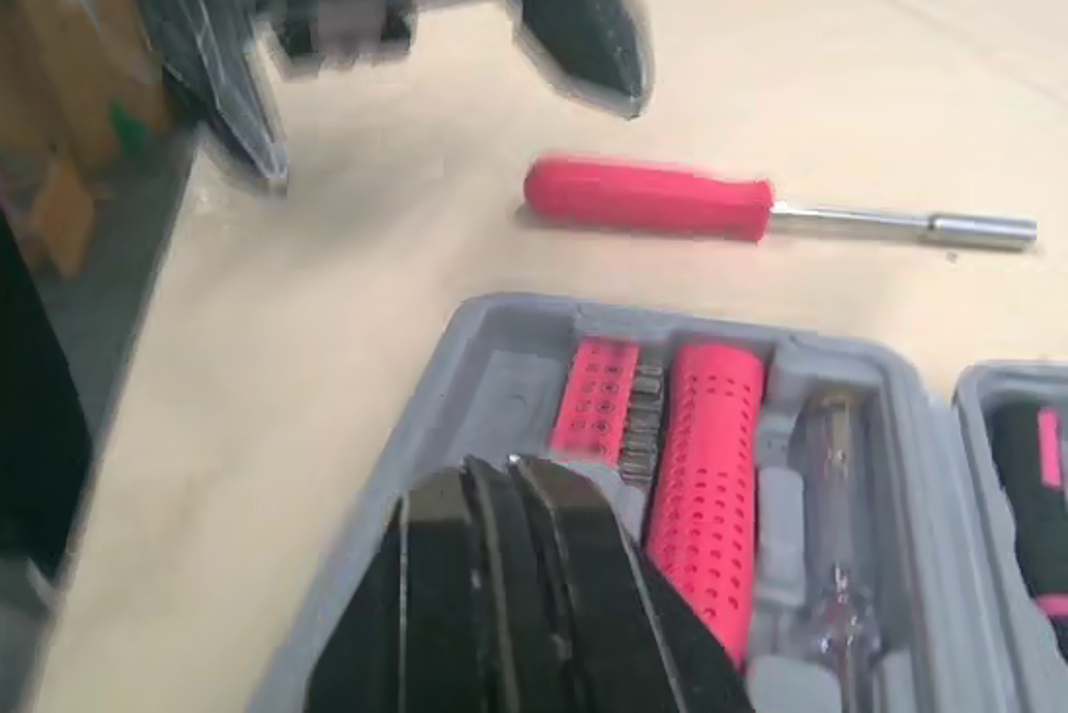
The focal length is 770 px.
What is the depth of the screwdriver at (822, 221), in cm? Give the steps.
Physical size ≈ 17.5 cm
Edges: (526, 183), (1026, 248)
Size in the image = √((1026 − 526)² + (248 − 183)²) = 504 px
Distance from the camera = focal length × physical size ÷ size in the image = 770 × 17.5 ÷ 504 = 26.7 cm
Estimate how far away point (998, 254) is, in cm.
26.0
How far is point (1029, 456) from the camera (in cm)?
17.8
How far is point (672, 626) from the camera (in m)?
0.064
